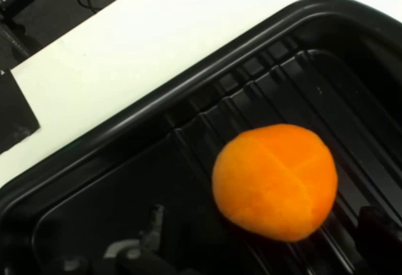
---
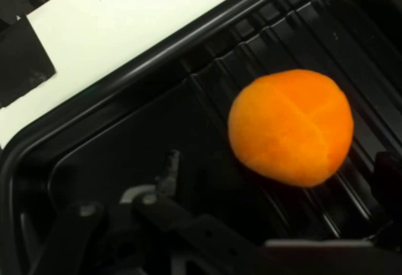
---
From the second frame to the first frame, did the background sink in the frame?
yes

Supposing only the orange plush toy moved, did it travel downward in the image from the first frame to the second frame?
no

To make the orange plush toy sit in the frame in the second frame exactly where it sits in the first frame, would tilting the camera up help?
yes

